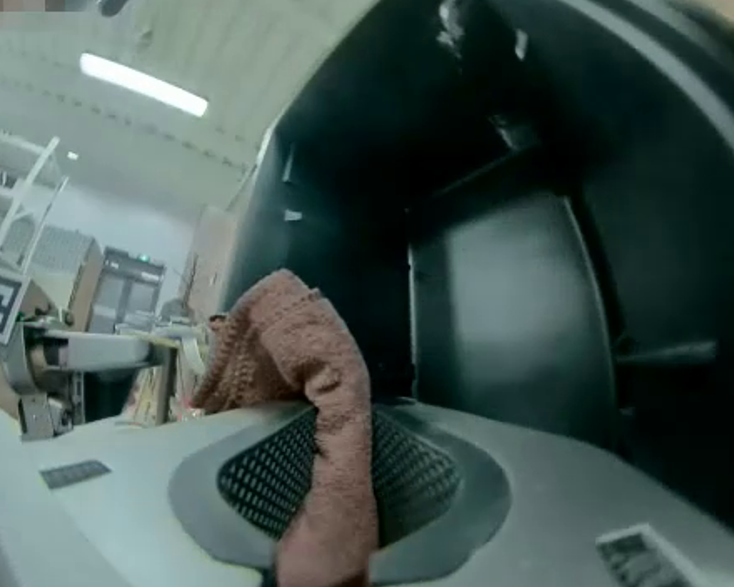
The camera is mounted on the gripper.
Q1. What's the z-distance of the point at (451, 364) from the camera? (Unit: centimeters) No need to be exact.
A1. 39 cm.

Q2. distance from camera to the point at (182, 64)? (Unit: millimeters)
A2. 1278 mm.

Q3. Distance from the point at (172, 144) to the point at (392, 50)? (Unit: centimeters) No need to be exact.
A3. It comes to 315 cm.

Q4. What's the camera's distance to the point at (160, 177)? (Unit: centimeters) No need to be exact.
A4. Approximately 226 cm.

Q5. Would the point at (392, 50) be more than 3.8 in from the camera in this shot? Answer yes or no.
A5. yes

